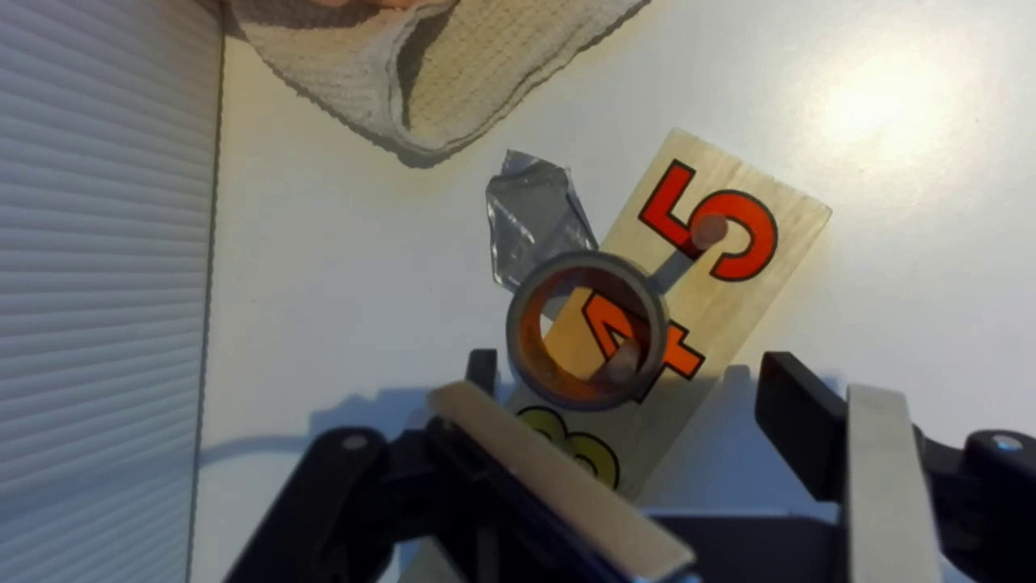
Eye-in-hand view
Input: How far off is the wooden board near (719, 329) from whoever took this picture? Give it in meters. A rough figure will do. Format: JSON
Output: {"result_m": 0.19}
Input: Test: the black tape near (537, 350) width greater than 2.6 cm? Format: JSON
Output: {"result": true}
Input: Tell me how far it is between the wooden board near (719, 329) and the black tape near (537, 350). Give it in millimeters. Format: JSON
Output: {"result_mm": 58}
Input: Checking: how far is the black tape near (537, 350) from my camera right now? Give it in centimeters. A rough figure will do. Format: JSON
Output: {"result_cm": 19}
